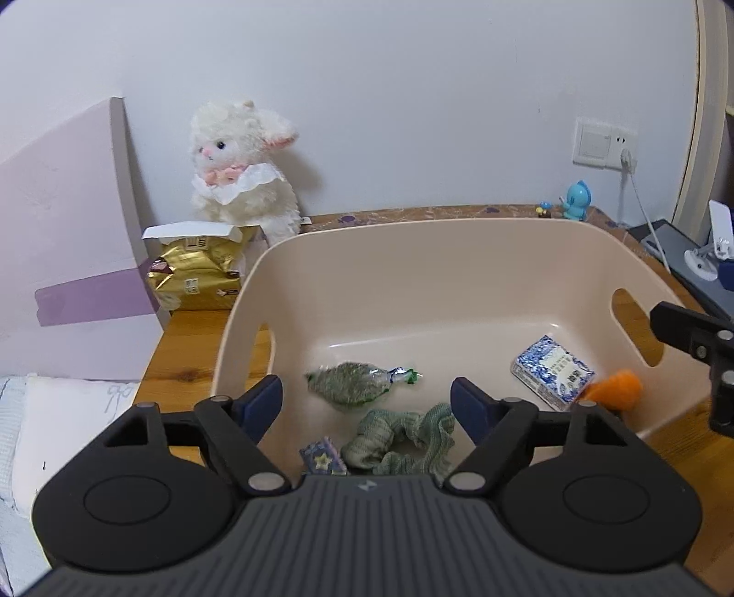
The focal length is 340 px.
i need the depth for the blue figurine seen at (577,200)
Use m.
0.501m
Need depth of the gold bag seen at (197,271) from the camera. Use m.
0.370m
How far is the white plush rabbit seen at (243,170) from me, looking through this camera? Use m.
0.407m
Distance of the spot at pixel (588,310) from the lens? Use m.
0.284m
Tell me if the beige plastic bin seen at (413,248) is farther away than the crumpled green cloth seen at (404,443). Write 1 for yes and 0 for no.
1
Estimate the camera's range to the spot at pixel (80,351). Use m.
0.557m
